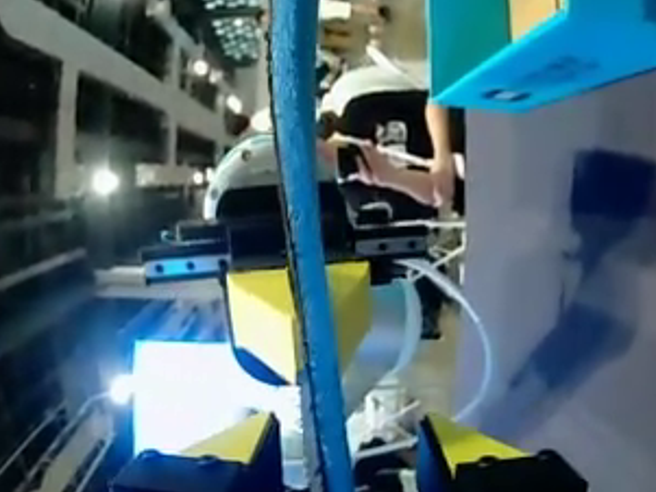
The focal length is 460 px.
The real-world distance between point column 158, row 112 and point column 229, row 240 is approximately 8101 mm.
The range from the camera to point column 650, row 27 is 269 mm.
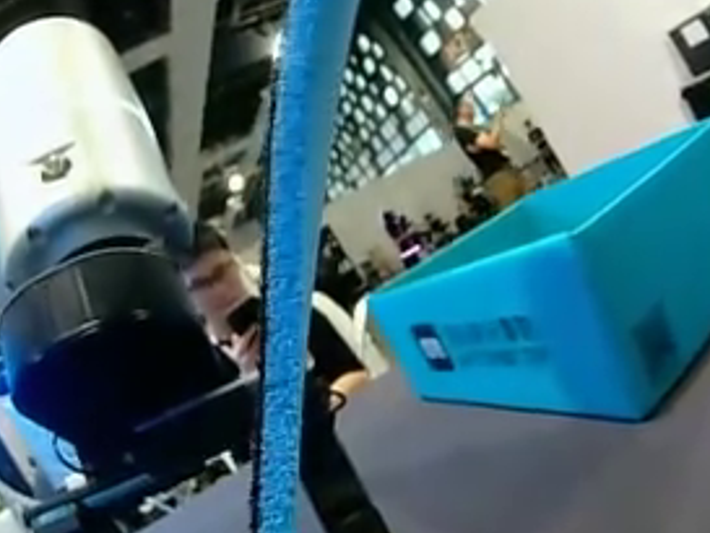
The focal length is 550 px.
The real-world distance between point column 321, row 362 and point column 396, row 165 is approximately 6520 mm.
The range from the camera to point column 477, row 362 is 505 mm.
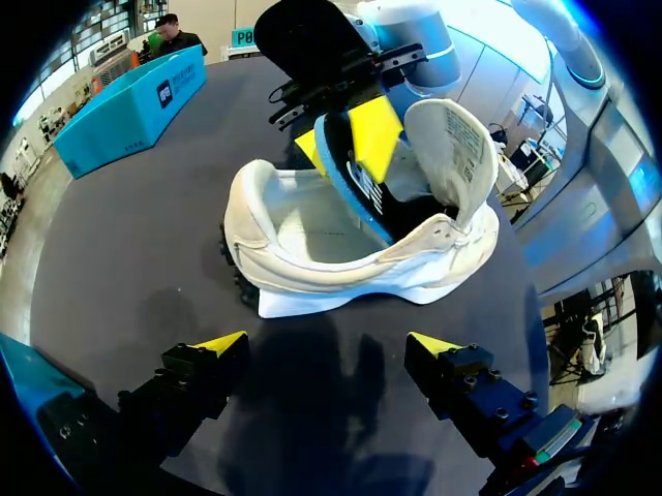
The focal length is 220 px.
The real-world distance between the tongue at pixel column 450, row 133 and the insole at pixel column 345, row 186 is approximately 75 mm.
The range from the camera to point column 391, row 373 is 172 mm.
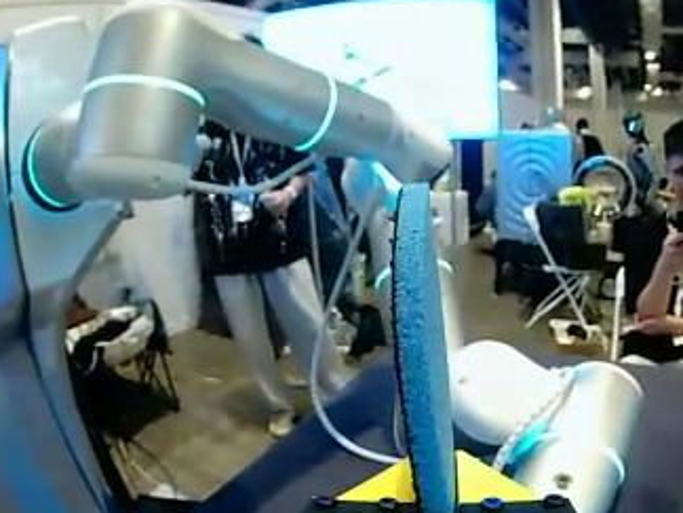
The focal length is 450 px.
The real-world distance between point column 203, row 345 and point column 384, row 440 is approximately 2620 mm.
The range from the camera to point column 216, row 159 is 1695 mm.
